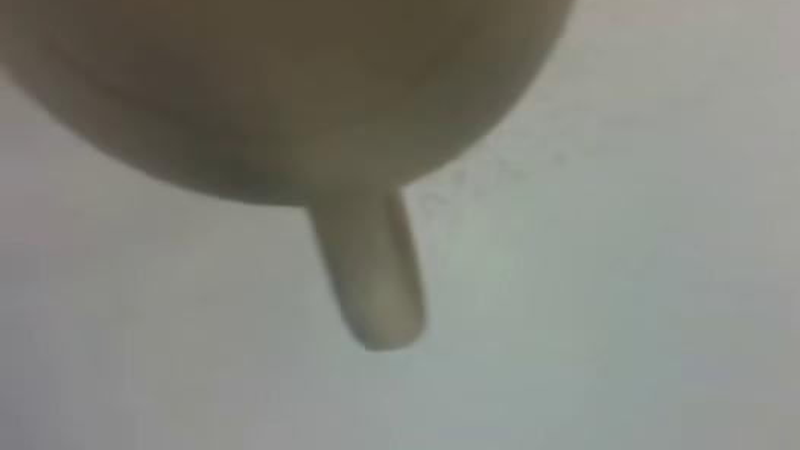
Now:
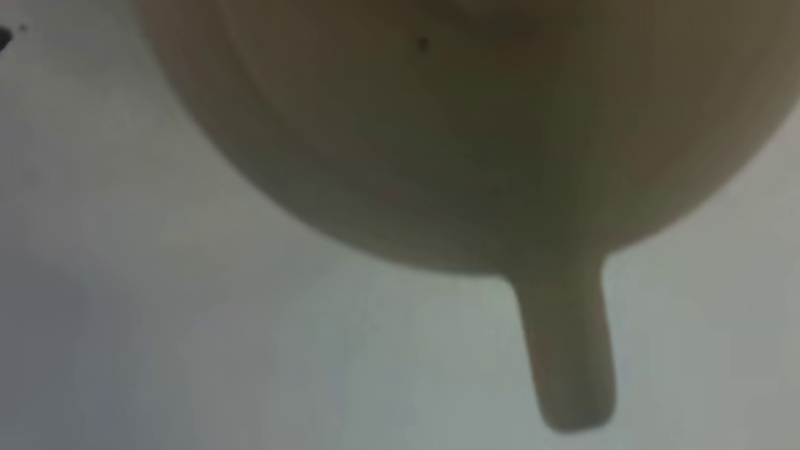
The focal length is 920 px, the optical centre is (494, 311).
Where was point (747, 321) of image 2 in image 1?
[596, 271]
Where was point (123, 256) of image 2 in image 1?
out of view
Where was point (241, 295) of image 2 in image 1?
[102, 249]
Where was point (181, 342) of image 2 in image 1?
[46, 298]
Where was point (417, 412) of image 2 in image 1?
[287, 366]
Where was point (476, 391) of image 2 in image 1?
[343, 344]
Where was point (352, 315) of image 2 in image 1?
[214, 269]
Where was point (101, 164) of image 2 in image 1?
out of view
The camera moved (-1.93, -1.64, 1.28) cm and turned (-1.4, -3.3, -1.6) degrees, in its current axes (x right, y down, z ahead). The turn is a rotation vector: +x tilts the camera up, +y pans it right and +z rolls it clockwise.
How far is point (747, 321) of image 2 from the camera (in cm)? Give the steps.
Same point in image 1: (596, 271)
Lens distortion: small
With the camera's turn undone = (596, 271) rotated by (1.4, 3.3, 1.6) degrees = (652, 252)
Shift in x = 652 - 747 = -95 px
Pixels from centre = 652 - 494 = 158 px
Depth = (focal length * move right - pixels from centre * move ahead) / shift = (920 * (-1.93) - 158 * 1.28) / (-95) = (-1775.6 - 202.24) / (-95) = -1977.84 / (-95) = 20.8 cm
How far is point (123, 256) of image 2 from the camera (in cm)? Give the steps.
Same point in image 1: out of view, so can't triangulate
Estimated depth: about 17.5 cm
